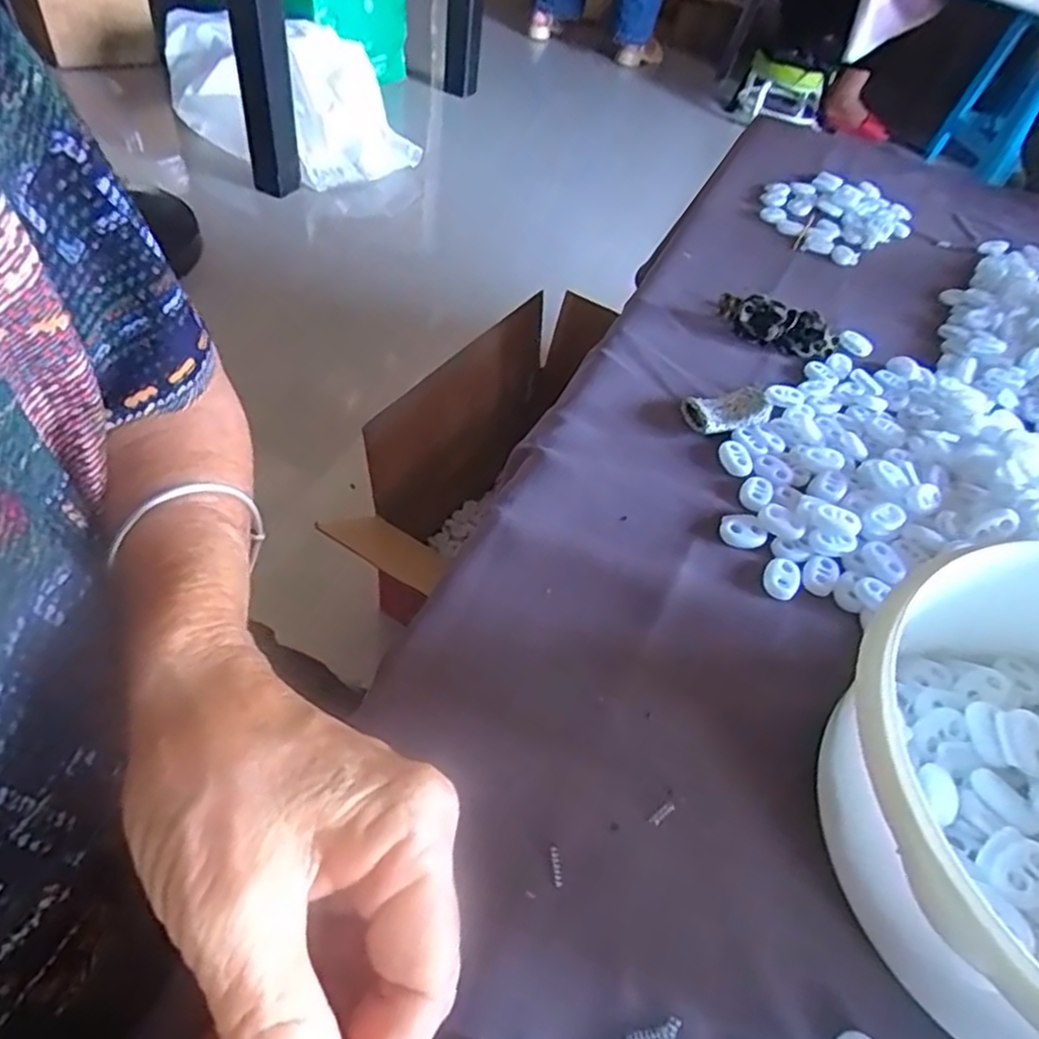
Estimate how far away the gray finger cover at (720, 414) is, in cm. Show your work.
Edge pixels: (683, 419), (770, 403)
Physical span ~ 4.8 cm
Span in the image = sqrt((770 - 683)**2 + (419 - 403)**2) = 88 px
Focal length ~ 670 px
Depth = focal length * physical span / span in the image = 670 * 4.8 / 88 = 36.5 cm
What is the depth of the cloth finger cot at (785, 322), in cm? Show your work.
Edge pixels: (716, 306), (839, 345)
Physical span ~ 8.2 cm
Span in the image = sqrt((839 - 716)**2 + (345 - 306)**2) = 129 px
Depth = focal length * physical span / span in the image = 670 * 8.2 / 129 = 42.6 cm
